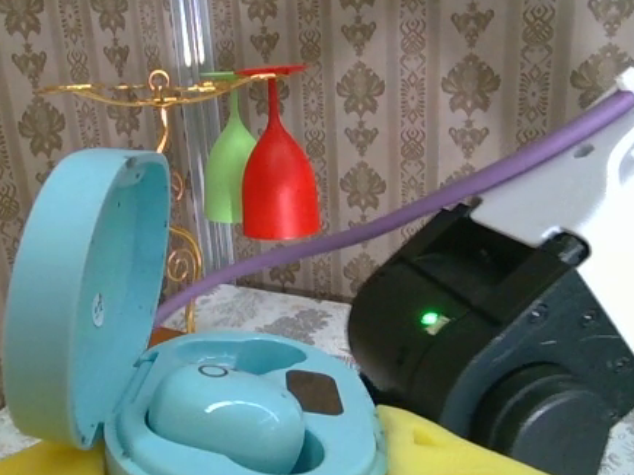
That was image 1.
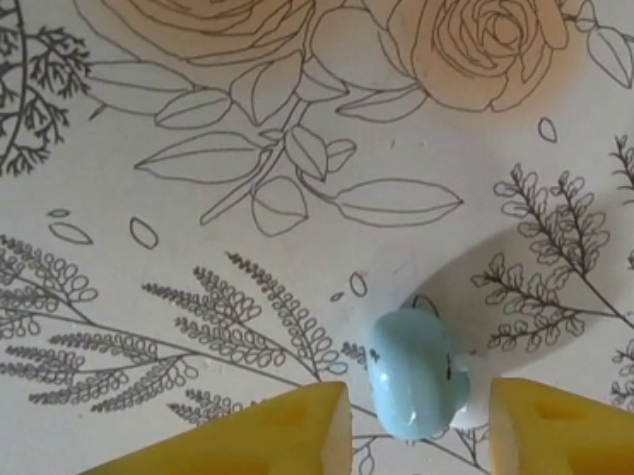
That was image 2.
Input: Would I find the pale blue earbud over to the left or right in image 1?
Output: Left
